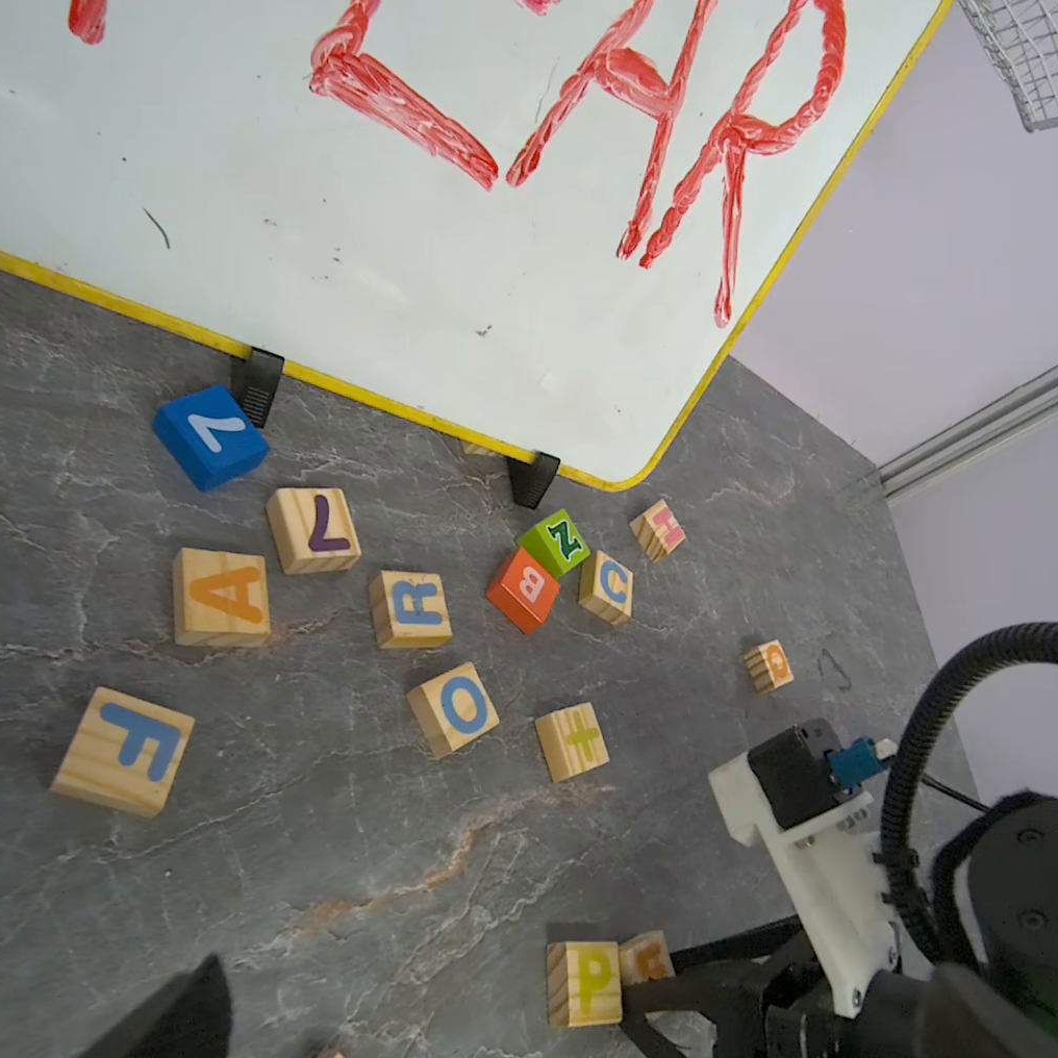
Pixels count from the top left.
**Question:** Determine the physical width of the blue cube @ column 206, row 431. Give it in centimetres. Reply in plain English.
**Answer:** In reality, the blue cube @ column 206, row 431 is 3.1 centimetres wide.

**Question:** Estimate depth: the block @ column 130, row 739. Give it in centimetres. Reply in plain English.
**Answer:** The block @ column 130, row 739 has a depth from the camera of 22.3 centimetres.

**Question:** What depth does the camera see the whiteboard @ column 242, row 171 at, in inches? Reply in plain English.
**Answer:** From the viewpoint of this photo, the whiteboard @ column 242, row 171 is 10.1 inches away.

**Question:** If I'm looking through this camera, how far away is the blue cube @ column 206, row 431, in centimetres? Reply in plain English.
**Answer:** The blue cube @ column 206, row 431 lies at roughly 27.7 centimetres from the camera.

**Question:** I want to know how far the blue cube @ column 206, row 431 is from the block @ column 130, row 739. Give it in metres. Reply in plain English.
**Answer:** From the blue cube @ column 206, row 431 to the block @ column 130, row 739 it is 0.118 metres.

